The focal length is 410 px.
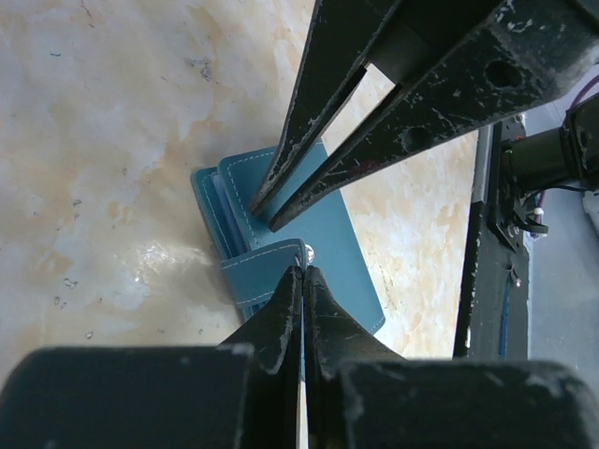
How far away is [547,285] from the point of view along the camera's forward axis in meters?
0.493

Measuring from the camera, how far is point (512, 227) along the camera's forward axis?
41.5 centimetres

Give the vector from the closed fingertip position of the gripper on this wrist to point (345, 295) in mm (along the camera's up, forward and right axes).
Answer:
(-15, 49, 21)

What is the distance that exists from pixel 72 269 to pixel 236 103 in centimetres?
11.1

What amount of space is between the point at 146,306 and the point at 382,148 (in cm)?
10.5

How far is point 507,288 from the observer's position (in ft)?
1.304

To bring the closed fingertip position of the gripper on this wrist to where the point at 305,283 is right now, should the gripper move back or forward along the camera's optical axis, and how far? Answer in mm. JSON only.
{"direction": "back", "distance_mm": 23}

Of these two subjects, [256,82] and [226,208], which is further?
[256,82]

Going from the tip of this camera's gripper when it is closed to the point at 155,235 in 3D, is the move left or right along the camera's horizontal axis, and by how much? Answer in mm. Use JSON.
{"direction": "left", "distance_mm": 59}

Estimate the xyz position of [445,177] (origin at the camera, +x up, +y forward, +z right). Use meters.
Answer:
(0.042, 0.357, 0.129)

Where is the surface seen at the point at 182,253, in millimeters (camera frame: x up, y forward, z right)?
(-12, 169, -49)

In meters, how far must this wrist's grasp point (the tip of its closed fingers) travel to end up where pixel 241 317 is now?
0.050

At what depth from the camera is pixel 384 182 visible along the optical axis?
286mm

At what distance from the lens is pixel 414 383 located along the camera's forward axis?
31 mm

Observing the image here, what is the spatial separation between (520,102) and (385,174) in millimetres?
206

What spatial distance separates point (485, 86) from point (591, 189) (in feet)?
1.278

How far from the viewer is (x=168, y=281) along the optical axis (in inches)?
6.40

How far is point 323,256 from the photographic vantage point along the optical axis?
0.639 feet

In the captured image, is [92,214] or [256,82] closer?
[92,214]

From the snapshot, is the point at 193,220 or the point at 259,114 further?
the point at 259,114

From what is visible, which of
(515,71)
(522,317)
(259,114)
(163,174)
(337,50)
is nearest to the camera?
(515,71)

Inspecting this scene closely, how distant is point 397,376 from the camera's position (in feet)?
0.104

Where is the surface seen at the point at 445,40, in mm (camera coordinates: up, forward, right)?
(50, 110, 40)

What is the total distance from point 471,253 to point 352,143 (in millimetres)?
290

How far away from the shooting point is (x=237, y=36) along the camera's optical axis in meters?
0.213

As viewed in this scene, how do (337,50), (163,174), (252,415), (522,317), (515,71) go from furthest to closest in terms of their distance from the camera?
(522,317)
(163,174)
(337,50)
(515,71)
(252,415)

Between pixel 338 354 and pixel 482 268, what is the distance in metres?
0.342
